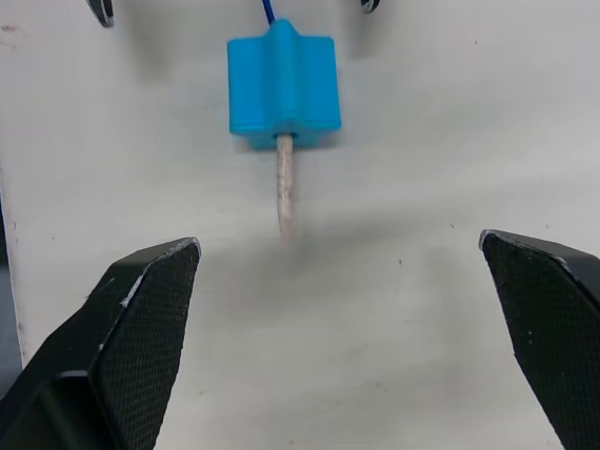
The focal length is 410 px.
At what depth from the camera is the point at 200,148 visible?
0.13m

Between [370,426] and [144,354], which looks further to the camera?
[370,426]

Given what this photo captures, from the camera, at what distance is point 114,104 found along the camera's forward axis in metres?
0.13

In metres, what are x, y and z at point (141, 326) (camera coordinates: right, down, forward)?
(-0.026, 0.017, 0.068)

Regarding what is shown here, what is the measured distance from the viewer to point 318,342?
0.413ft

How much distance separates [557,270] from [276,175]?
0.08 metres

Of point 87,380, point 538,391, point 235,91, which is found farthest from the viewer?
point 235,91

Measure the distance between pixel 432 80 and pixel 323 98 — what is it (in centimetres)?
4.5

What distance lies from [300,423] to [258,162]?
8.1 cm

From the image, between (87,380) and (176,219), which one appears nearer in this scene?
(87,380)

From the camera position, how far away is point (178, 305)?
0.09m

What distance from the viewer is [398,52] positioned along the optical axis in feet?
0.46

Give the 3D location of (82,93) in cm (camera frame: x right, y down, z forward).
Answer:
(-7.1, -4.3, 13.2)

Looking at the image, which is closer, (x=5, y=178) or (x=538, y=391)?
(x=538, y=391)

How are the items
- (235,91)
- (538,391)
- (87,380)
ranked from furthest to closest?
(235,91) → (538,391) → (87,380)

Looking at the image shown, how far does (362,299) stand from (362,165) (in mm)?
43

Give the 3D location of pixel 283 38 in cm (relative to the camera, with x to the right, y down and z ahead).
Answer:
(-0.5, -5.3, 11.5)

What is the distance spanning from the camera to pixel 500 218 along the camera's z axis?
0.13 meters

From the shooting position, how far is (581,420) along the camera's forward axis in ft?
0.22

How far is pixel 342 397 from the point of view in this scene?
0.408 ft

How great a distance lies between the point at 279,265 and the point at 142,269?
59 millimetres

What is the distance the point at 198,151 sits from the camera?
13.2 cm

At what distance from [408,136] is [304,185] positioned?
0.04 metres
